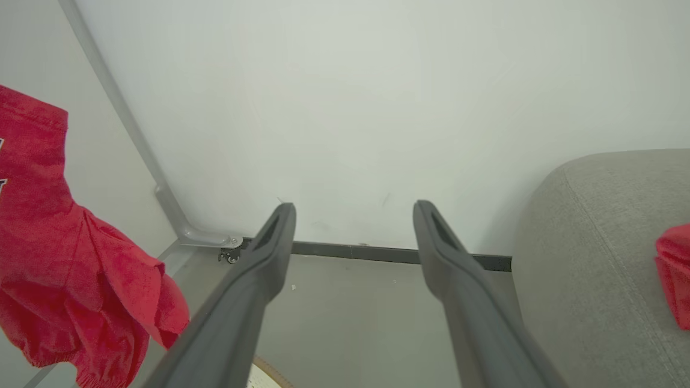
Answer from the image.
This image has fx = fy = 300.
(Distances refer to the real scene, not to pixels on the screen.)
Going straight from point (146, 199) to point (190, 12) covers 18.5 inches.
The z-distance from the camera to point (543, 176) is 21.0 inches.
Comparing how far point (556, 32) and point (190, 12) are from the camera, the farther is point (190, 12).
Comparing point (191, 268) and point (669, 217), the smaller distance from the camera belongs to point (669, 217).
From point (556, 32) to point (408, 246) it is 19.0 inches.
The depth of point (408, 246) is 28.1 inches.
